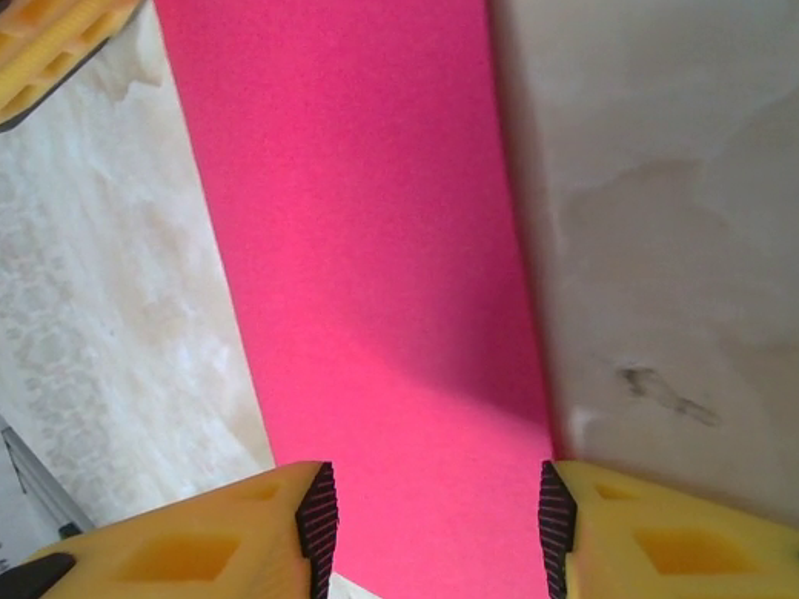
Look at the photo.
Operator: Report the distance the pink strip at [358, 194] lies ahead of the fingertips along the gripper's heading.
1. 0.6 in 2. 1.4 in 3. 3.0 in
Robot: 2
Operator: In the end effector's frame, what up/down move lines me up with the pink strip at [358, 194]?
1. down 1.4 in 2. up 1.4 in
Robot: 2
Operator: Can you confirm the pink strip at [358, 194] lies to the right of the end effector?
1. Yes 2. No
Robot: 2
